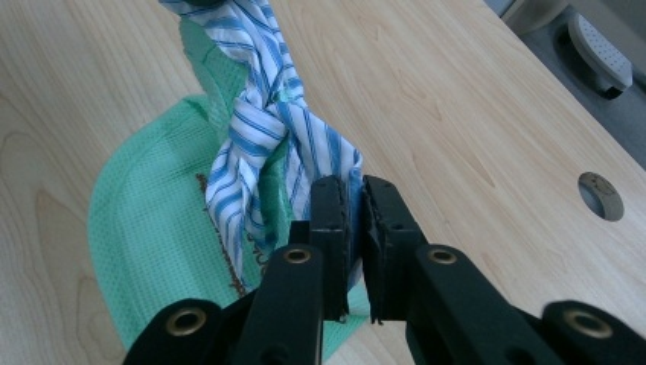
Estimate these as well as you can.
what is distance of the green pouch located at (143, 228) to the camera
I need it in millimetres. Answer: 188mm
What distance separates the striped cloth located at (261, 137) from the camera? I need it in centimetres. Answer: 9.7cm
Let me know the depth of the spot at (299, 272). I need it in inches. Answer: 2.5in
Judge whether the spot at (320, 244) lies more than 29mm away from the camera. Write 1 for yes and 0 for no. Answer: 1
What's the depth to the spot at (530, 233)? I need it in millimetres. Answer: 262mm
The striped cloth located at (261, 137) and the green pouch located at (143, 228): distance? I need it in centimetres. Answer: 13.0cm
